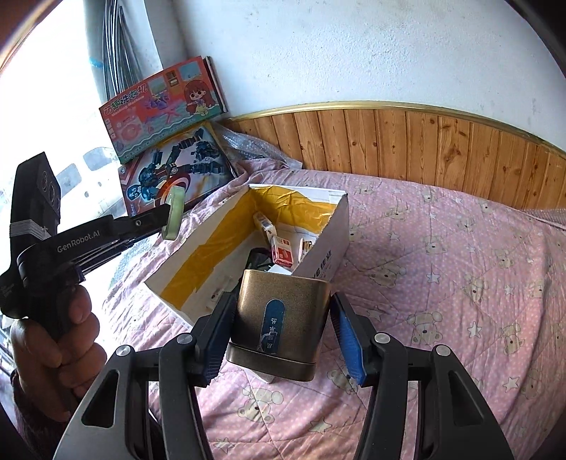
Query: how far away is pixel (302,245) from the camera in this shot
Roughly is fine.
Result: The camera is 17 inches from pixel (302,245).
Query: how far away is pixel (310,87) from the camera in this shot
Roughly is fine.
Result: The camera is 21 inches from pixel (310,87).
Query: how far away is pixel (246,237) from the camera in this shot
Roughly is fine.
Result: The camera is 19 inches from pixel (246,237).
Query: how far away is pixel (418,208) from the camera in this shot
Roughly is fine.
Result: The camera is 18 inches from pixel (418,208).
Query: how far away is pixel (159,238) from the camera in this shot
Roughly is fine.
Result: The camera is 24 inches from pixel (159,238).
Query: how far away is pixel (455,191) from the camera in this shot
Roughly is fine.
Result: The camera is 18 inches from pixel (455,191).
